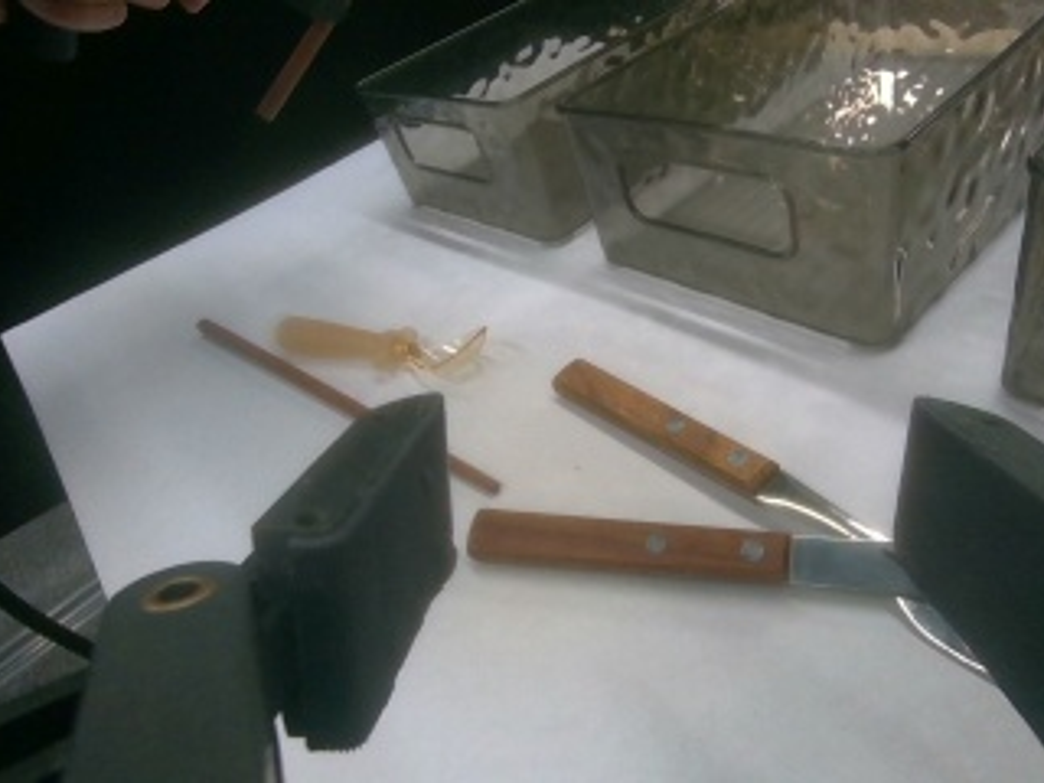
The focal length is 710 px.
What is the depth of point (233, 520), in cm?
27.0
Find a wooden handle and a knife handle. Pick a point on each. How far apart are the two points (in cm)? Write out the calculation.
Wooden handle: at (719, 455), depth ≈ 22.0 cm
Knife handle: at (517, 536), depth ≈ 21.6 cm
Difference in the image plane ≈ 6.7 cm
Depth difference = 22.0 − 21.6 = 0.4 cm
Total distance = √(difference in the image plane² + depth difference²) = √(6.7² + 0.4²) = 6.7 cm
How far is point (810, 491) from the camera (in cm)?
21.4
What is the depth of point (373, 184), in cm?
49.7
